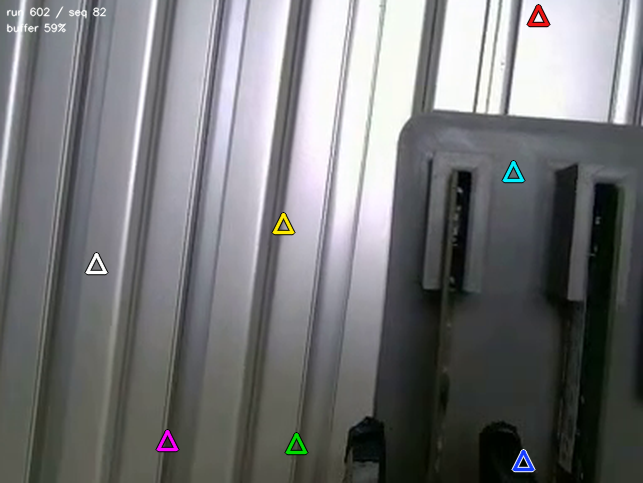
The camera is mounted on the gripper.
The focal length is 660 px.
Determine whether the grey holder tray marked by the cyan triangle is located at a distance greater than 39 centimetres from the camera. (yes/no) no
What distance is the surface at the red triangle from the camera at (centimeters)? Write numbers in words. nineteen centimetres
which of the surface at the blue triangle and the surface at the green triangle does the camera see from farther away the surface at the green triangle
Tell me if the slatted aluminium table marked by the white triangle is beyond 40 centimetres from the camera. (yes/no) no
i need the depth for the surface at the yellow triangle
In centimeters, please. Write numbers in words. twenty centimetres
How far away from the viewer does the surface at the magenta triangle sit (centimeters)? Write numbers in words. twenty centimetres
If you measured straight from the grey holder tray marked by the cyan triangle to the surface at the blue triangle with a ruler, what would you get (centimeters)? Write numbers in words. eight centimetres
